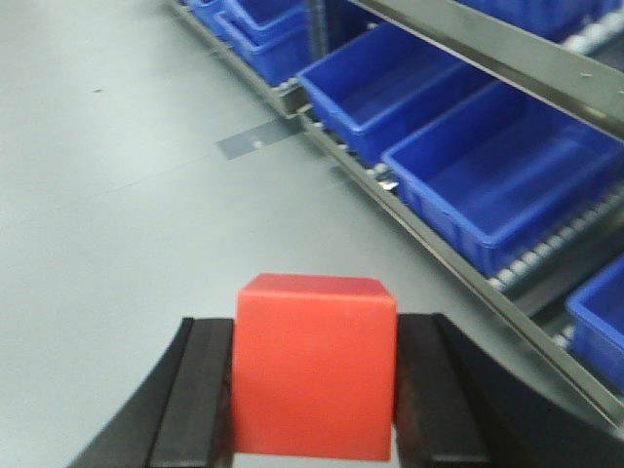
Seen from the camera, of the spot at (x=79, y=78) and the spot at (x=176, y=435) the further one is the spot at (x=79, y=78).
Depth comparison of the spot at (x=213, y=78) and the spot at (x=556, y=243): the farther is the spot at (x=213, y=78).
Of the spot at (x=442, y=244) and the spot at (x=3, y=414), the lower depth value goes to the spot at (x=3, y=414).
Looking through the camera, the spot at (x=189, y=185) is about 1.767m away.
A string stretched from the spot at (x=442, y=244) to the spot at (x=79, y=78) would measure 2.129m.
